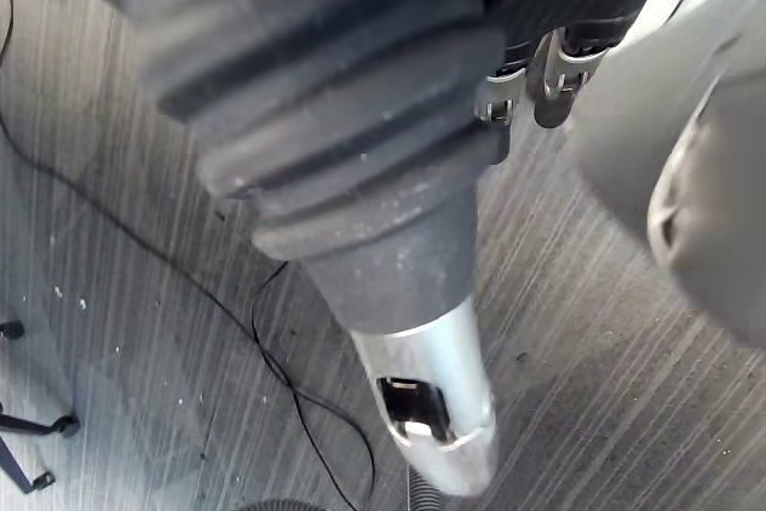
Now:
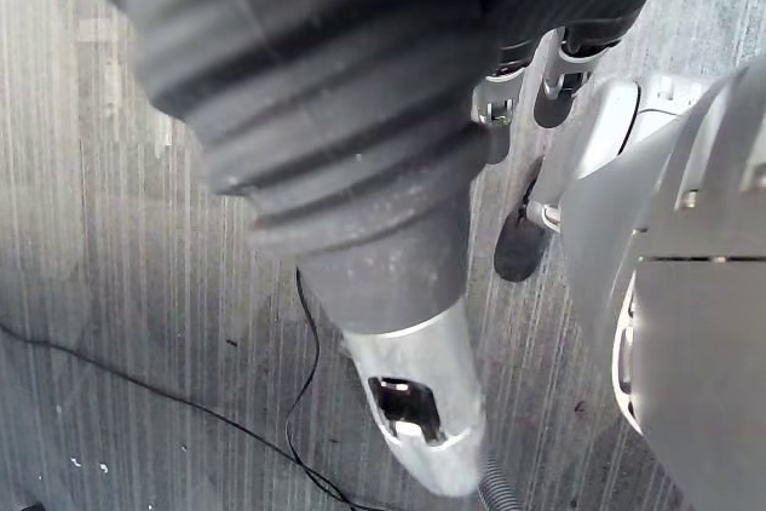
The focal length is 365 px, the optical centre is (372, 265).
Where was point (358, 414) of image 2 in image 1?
[320, 315]
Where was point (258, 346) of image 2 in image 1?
[243, 226]
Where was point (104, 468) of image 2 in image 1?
[83, 303]
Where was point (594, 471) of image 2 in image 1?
[519, 421]
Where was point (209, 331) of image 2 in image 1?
[202, 198]
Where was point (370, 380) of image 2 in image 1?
on the gripper
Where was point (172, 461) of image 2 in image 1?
[145, 313]
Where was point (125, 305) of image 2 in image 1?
[129, 153]
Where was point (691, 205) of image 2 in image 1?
moved
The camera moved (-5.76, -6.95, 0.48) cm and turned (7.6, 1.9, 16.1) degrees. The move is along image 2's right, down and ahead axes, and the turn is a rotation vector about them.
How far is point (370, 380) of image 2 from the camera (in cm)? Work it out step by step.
Same point in image 1: it moves with the camera, so can't triangulate
Depth: about 7.4 cm
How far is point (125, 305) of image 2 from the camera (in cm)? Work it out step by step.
Same point in image 1: (129, 153)
Lens distortion: small
Without the rotation = (129, 153) rotated by (-7.6, -1.9, -16.1) degrees = (101, 274)
Shift in y = 274 - 305 = -31 px
Pixels from centre = 274 - 265 = 9 px
Depth = (focal length * move down - pixels from centre * move ahead) / shift = (365 * (-6.95) - 9 * 0.48) / (-31) = (-2536.75 - 4.32) / (-31) = -2541.07 / (-31) = 82.0 cm
